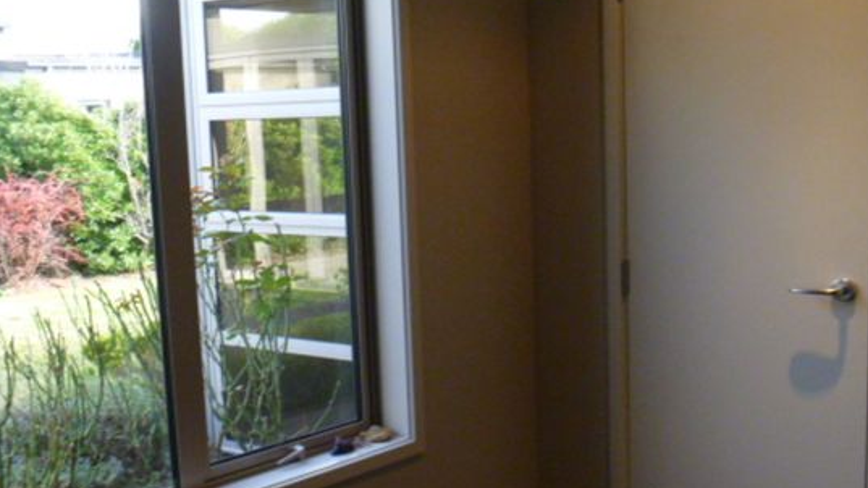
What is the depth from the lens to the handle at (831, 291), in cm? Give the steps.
Edges: (790, 288), (856, 299)
Real size across the line of sight ≈ 16.6 cm
Apparent size = sqrt((856 - 790)^2 + (299 - 288)^2) = 67 px
Focal length ≈ 1210 px
Depth = focal length * real size / apparent size = 1210 * 16.6 / 67 = 299.8 cm
